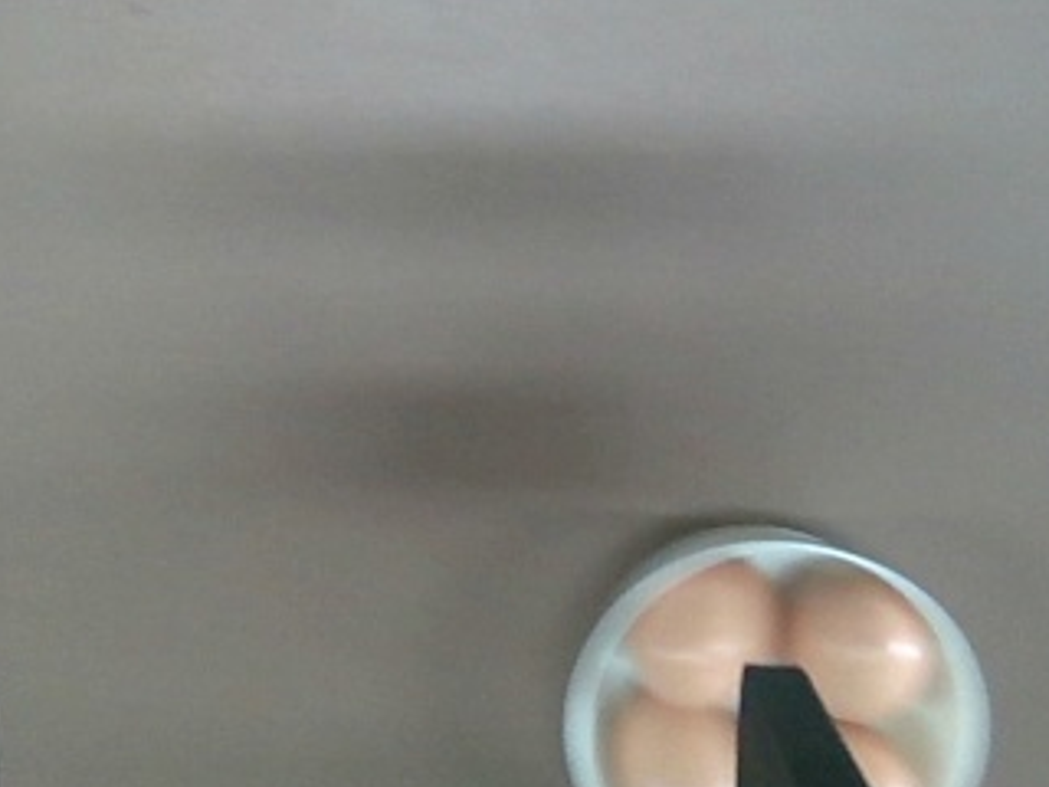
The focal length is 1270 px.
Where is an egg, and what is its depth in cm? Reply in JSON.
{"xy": [712, 621], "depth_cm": 36.7}
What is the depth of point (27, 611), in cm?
42.8
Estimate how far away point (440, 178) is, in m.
0.404
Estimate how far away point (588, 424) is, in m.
0.411
